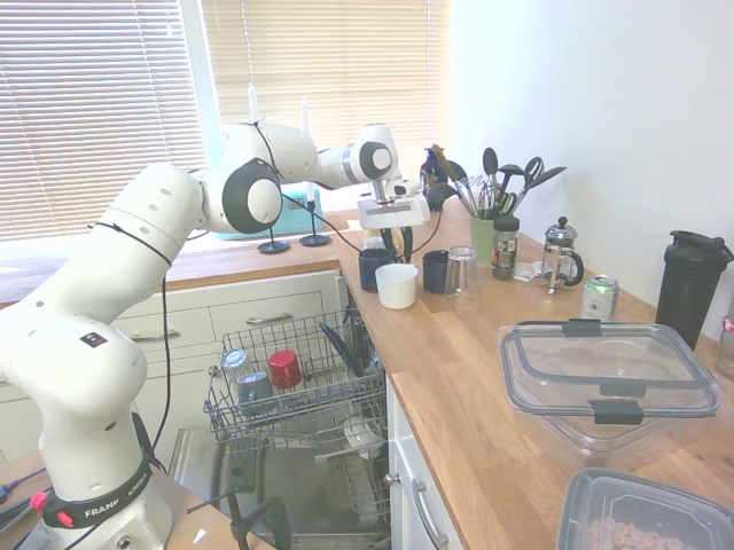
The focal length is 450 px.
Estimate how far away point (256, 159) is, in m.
0.716
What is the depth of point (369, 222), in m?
1.183
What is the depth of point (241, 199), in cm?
66.7
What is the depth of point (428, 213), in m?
1.092
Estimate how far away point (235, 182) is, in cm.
67.0
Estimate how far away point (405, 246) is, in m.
1.149
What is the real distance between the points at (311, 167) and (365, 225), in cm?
37.3
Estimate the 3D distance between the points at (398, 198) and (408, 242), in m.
0.124
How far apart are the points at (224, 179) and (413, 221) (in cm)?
53.1
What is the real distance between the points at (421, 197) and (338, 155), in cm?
22.1
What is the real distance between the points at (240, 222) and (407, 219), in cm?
51.9
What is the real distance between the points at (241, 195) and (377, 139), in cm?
47.6
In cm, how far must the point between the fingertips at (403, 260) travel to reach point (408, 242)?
5.7
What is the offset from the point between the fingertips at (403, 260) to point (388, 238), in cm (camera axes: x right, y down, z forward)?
-4.0, -5.7, -0.9
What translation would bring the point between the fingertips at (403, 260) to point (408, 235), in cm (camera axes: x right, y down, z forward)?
1.2, -6.4, -3.6
